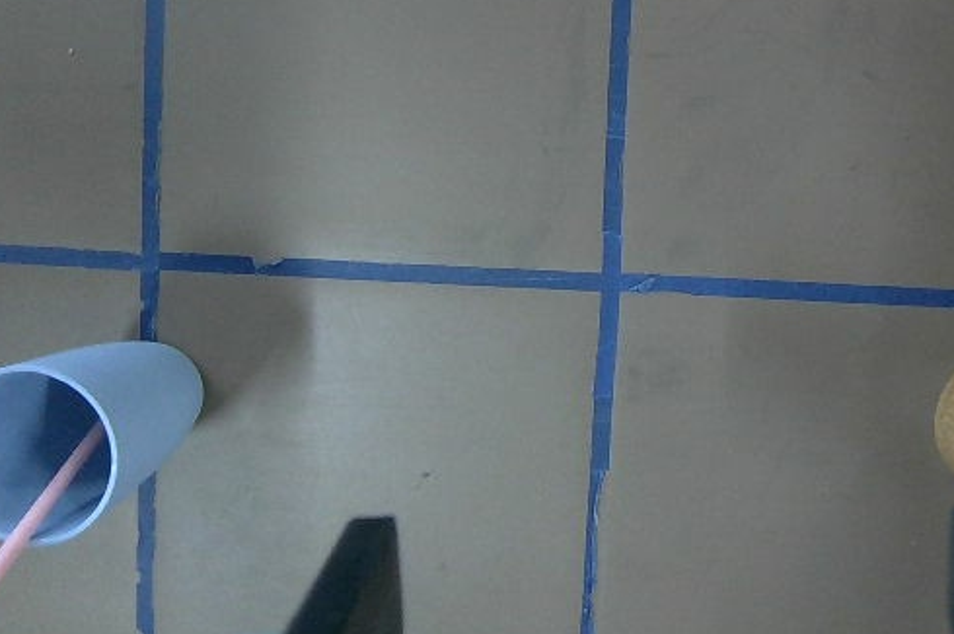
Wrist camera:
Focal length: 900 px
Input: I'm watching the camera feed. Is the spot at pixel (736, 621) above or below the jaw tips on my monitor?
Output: below
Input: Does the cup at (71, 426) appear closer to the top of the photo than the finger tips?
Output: yes
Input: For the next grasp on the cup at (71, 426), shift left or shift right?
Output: left
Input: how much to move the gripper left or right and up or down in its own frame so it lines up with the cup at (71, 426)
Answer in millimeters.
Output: left 284 mm, then down 83 mm
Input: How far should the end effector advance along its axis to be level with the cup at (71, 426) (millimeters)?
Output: 293 mm
